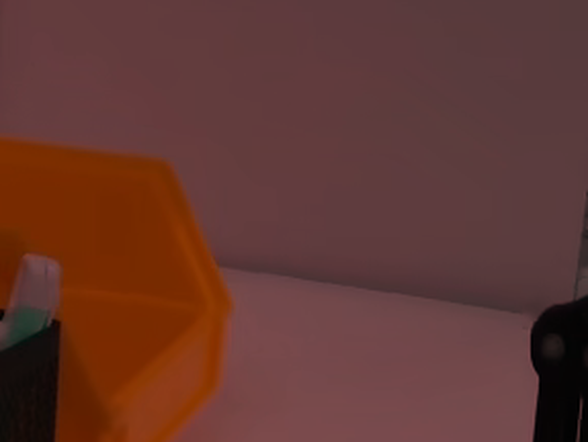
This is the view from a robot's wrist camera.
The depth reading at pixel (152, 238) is 21 in.
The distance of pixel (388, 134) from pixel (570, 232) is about 5 in.
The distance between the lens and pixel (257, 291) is 31 in.
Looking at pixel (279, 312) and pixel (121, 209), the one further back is pixel (279, 312).
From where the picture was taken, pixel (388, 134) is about 31 in away.
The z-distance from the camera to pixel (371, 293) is 31 in.
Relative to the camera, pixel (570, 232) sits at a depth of 31 in.
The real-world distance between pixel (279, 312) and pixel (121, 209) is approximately 9 in.
